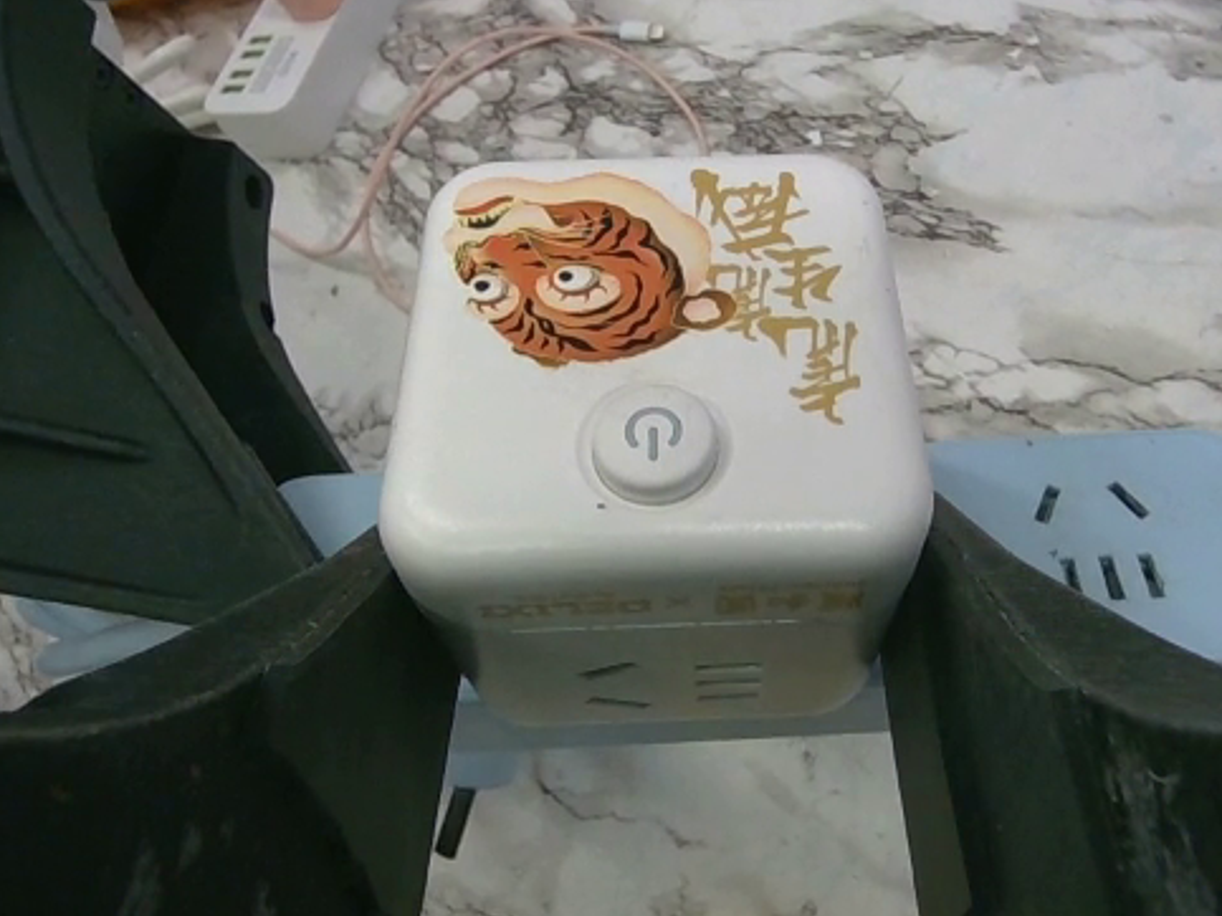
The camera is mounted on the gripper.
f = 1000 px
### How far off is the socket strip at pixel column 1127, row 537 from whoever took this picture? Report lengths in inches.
Approximately 6.2 inches

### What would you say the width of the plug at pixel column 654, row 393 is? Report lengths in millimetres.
Approximately 54 millimetres

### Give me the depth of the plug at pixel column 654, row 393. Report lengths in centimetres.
Approximately 10.1 centimetres

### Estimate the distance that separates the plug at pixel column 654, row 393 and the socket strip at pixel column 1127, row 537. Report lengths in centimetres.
Approximately 9.3 centimetres

